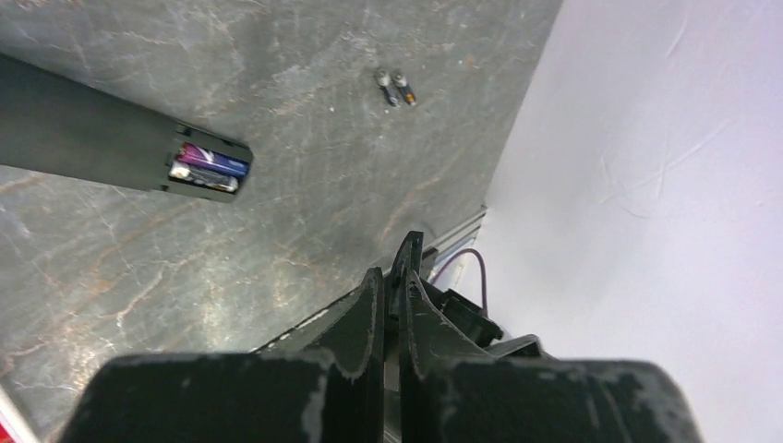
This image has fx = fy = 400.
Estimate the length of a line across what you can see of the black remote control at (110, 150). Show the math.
Physical span ≈ 3.8 cm
Opposite edges: (99, 181), (129, 101)
Span in the image = √((129 - 99)² + (181 - 101)²) = 85 px
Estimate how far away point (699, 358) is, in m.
0.666
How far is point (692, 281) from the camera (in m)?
0.637
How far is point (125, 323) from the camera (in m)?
0.236
